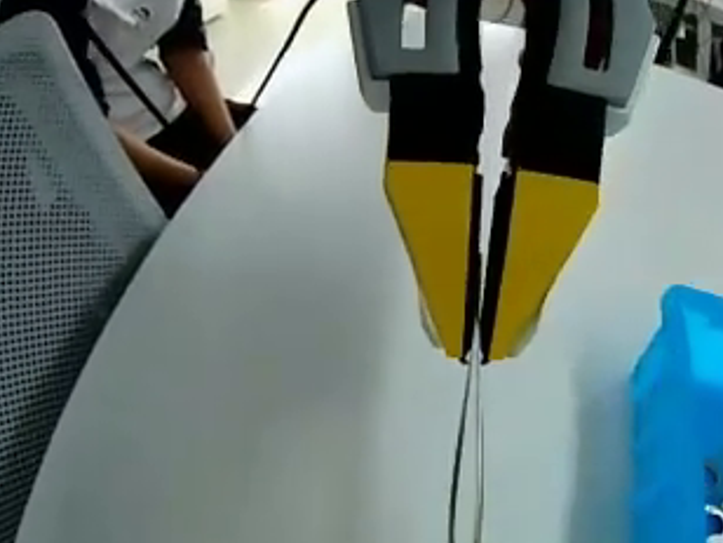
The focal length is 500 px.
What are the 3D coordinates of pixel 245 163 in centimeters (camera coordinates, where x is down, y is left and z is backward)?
(-7.4, 8.1, -32.9)

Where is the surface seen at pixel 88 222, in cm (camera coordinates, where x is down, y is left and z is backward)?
(-3.1, 15.4, -24.7)

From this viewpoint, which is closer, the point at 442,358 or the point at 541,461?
the point at 541,461

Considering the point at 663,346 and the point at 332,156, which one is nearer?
the point at 663,346

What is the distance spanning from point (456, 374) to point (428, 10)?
151mm

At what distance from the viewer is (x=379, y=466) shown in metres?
0.179

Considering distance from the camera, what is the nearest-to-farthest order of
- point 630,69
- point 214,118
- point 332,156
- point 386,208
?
point 630,69
point 386,208
point 332,156
point 214,118

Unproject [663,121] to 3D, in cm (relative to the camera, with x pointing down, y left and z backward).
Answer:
(-16.6, -29.7, -42.5)

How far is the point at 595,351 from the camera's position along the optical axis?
218mm

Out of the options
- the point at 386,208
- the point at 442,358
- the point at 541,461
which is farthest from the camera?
the point at 386,208

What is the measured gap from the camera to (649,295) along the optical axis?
0.245m

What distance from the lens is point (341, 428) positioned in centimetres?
19.1

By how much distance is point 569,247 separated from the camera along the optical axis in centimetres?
10.6

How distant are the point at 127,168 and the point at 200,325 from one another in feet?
0.372

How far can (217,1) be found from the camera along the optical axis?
2980mm

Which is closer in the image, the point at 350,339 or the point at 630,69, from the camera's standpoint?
the point at 630,69

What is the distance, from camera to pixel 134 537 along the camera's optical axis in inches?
6.14

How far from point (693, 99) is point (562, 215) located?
22.30 inches

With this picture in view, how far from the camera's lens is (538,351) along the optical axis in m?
0.218

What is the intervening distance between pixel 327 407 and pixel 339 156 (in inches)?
7.51

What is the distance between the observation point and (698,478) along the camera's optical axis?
120 millimetres

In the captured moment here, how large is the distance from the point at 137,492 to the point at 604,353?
0.720 ft

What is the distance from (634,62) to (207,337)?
0.201 m
